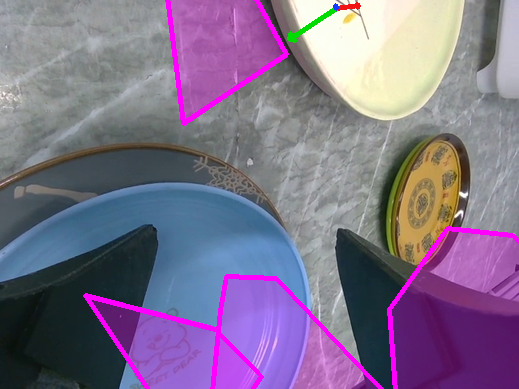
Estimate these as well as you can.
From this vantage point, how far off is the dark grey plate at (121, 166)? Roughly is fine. ~15 cm.
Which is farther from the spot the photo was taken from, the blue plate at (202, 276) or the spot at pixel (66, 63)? The blue plate at (202, 276).
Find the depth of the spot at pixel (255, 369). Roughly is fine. ~23 cm.
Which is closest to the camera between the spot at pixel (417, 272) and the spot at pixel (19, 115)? The spot at pixel (417, 272).
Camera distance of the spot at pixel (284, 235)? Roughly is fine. ~20 cm.
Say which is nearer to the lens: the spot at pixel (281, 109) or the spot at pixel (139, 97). The spot at pixel (139, 97).
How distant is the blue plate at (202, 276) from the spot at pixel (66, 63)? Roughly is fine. ~13 cm.
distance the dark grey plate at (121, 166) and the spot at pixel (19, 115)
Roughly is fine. ~5 cm.
